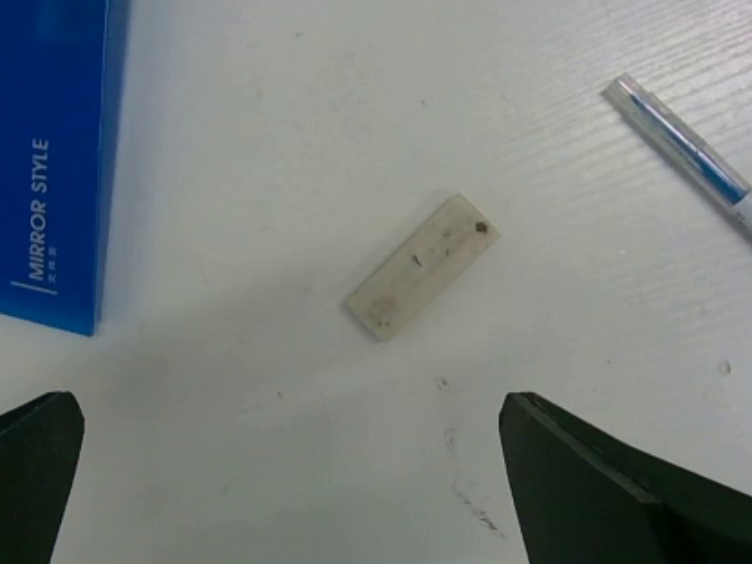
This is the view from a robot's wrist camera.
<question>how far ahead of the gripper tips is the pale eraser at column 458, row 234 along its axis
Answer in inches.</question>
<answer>About 4 inches, forward only.</answer>
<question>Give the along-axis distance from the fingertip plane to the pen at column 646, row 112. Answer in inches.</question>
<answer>That'd be 4 inches.</answer>
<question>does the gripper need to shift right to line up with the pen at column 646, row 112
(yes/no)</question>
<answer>yes</answer>
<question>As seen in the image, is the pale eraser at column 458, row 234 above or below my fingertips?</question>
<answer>The pale eraser at column 458, row 234 appears above the fingertips in the image.</answer>
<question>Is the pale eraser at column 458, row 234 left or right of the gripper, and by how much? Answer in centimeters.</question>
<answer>For the pale eraser at column 458, row 234: 5 centimeters to the right.</answer>
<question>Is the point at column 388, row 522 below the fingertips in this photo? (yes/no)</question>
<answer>Yes.</answer>
